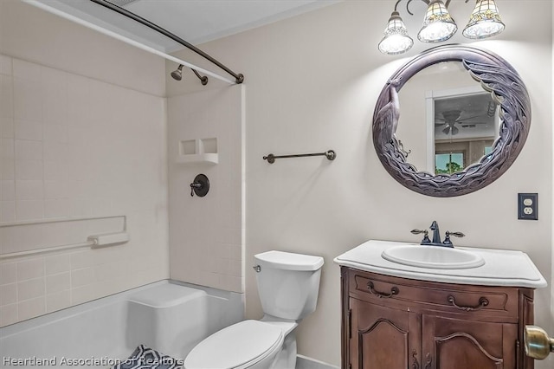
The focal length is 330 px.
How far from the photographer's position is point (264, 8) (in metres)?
2.18

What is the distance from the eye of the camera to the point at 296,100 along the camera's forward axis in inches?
86.5

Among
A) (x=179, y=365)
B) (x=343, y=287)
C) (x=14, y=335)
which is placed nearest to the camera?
(x=343, y=287)

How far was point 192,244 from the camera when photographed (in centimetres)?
265

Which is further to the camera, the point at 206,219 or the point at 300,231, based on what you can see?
the point at 206,219

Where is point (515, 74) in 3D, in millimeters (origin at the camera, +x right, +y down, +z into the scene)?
(1125, -517, 1570)

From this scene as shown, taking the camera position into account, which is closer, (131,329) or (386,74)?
(386,74)

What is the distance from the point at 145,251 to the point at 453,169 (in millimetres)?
2214

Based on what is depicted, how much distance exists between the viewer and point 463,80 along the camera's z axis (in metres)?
1.68

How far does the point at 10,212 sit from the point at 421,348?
219 cm

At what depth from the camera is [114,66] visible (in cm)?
244

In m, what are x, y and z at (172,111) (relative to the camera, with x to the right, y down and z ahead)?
(-0.87, -0.61, 2.78)

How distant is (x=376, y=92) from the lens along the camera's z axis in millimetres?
1921

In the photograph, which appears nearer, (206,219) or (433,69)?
(433,69)

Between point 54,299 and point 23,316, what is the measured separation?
0.17 metres

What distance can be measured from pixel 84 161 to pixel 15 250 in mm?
664

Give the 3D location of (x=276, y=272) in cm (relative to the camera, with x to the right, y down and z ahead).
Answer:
(0, 52, 197)

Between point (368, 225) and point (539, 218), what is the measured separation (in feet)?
2.62

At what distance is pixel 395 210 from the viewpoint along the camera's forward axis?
1.86 metres

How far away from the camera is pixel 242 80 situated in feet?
7.93

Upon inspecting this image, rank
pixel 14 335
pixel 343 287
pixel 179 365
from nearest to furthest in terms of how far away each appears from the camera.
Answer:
pixel 343 287, pixel 14 335, pixel 179 365

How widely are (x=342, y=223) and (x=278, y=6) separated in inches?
57.1

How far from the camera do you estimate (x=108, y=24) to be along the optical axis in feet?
7.92
